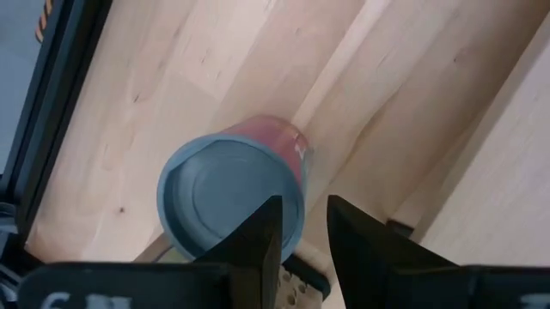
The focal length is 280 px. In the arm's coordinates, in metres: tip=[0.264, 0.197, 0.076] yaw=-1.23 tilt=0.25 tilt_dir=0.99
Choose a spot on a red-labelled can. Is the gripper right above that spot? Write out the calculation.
Red-labelled can: pixel (215, 194)
Going straight down, the gripper lands at: (303, 205)
Gap right in the image ≈ -0.037 m
Gap up in the image ≈ 0.003 m
Image right, in the arm's axes = (cos(yaw), sin(yaw)) = (cos(-1.23), sin(-1.23)) = (0.334, -0.942)
Image up, in the arm's axes = (-sin(yaw), cos(yaw)) = (0.942, 0.334)
Move = gap right × image right + gap up × image up = -0.037 × (0.334, -0.942) + 0.003 × (0.942, 0.334) = (-0.010, 0.036) m
New position = tip + move = (0.264, 0.197) + (-0.010, 0.036) = (0.254, 0.233) m
Length of the move = √((-0.010)² + 0.036²) = 0.037 m
Lined up (within 0.02 m)? 0.037 ≥ 0.02, so no
